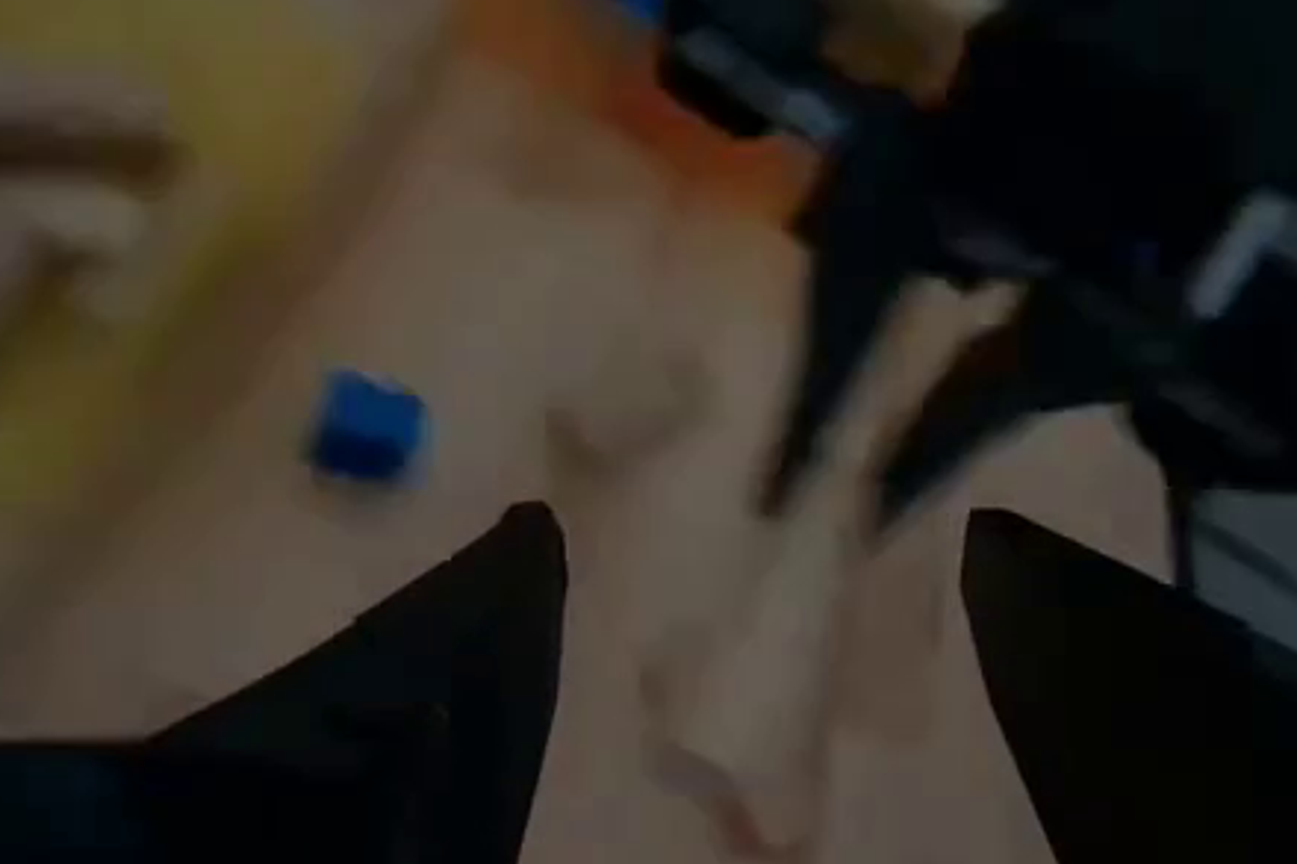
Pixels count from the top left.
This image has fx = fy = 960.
1. Verify: width of the small blue brick at pixel 369,429 > 3 inches?
no
